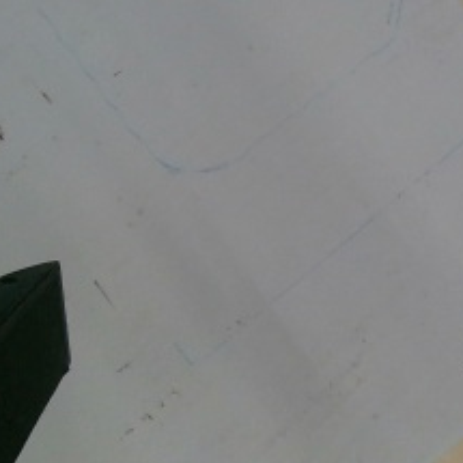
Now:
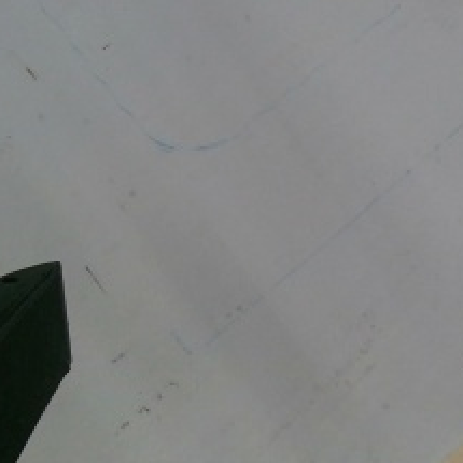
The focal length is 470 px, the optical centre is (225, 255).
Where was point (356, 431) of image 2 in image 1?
[347, 440]
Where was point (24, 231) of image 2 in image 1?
[37, 246]
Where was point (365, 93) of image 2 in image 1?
[360, 120]
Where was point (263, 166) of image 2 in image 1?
[264, 188]
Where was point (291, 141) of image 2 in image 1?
[290, 164]
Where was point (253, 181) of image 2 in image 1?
[253, 202]
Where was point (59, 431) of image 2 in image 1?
[67, 436]
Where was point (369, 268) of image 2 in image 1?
[362, 285]
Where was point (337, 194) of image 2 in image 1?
[332, 215]
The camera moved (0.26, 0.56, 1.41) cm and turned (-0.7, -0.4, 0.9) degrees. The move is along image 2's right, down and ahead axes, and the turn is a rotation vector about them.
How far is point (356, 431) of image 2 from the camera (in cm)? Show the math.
Match in image 1: (347, 440)
Lens distortion: small
Corrected for the turn = (347, 440) rotated by (0.7, 0.4, -0.9) degrees = (353, 432)
Disparity in x = 353 - 356 = -3 px, too small to triangulate
Estimated depth: about 23.4 cm
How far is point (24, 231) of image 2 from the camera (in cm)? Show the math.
Match in image 1: (37, 246)
Lens distortion: small
Corrected for the turn = (37, 246) rotated by (0.7, 0.4, -0.9) degrees = (41, 243)
Disparity in x = 41 - 24 = 17 px
Pixels from centre = 41 - 225 = -184 px
Depth = (focal length * move right - pixels from centre * move ahead) / disparity = (470 * 0.26 - (-184) * 1.41) / 17 = (122.2 - (-259.44)) / 17 = 381.64 / 17 = 22.4 cm
